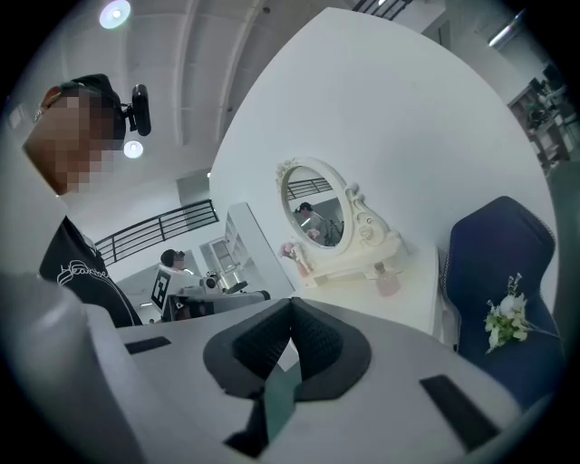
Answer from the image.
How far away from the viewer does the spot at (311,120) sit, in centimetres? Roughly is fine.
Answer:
64cm
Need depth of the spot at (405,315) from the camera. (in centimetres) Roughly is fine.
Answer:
25cm
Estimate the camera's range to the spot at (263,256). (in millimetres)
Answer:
1459mm
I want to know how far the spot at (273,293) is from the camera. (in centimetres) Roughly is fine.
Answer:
136cm
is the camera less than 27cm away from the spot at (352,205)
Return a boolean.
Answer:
false
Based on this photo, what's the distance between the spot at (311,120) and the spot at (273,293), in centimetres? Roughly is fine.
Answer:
149cm
